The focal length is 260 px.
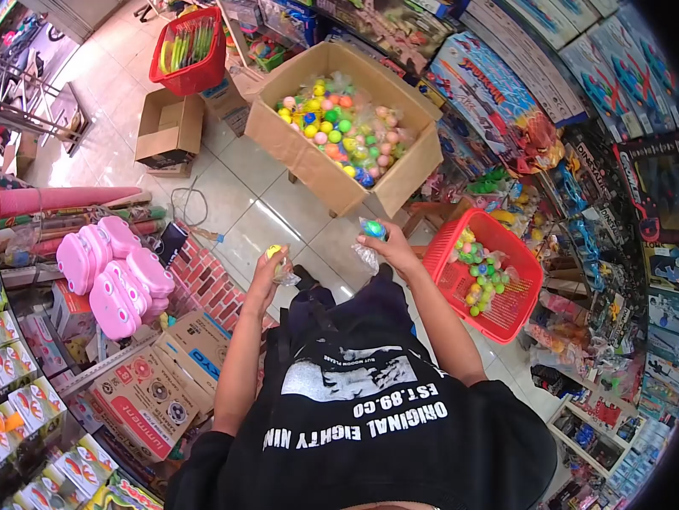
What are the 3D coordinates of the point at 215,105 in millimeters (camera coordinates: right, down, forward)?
(-551, -692, 955)

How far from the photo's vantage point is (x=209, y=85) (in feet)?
2.659

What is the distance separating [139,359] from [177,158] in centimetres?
106.5

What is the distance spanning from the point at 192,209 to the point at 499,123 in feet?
5.181

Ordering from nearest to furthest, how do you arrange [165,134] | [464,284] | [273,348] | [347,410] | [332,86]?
[347,410]
[273,348]
[332,86]
[464,284]
[165,134]

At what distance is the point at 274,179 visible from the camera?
4.833 ft

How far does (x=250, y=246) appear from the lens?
1468 millimetres

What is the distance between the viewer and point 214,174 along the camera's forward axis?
55.86 inches

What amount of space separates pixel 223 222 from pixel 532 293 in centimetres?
157.6

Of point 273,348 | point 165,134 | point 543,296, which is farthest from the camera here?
point 543,296

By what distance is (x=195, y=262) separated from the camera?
1.365 metres

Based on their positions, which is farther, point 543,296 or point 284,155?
point 543,296

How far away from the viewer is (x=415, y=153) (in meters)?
0.617

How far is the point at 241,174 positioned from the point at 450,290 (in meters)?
1.284

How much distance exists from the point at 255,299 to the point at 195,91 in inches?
37.12

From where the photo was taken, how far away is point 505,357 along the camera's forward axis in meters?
1.632

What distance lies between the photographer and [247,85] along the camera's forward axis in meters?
1.443

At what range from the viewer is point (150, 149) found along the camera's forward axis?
100.2cm

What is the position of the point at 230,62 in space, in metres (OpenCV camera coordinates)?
(-0.699, -1.309, 1.301)

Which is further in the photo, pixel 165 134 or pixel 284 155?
pixel 165 134

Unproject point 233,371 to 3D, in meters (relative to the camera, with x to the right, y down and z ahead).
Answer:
(-0.202, 0.229, 0.444)

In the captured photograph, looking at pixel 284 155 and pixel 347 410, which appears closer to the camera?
pixel 347 410

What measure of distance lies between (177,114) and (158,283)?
119.7 cm
